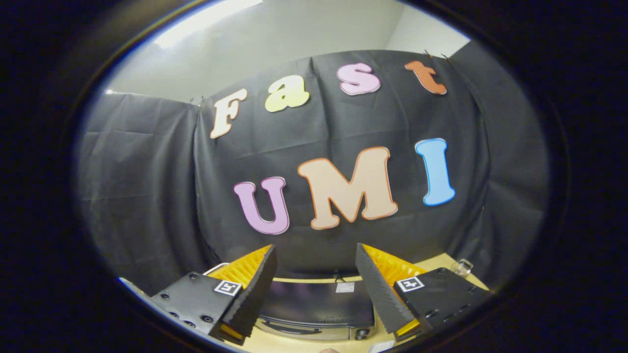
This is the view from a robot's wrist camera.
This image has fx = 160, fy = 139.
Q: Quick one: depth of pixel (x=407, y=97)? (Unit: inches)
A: roughly 21.0 inches
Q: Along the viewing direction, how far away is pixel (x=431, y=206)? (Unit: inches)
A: roughly 20.7 inches
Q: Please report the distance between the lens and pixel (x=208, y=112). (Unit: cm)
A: roughly 79.2 centimetres
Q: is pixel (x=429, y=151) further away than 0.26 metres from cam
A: yes
